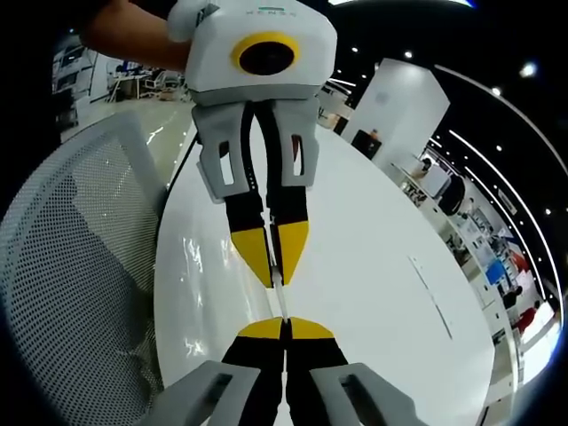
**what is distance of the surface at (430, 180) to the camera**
1758 mm.

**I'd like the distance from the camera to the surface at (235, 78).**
71 mm.

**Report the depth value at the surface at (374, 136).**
2247 mm.

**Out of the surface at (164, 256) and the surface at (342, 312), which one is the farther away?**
The surface at (342, 312).

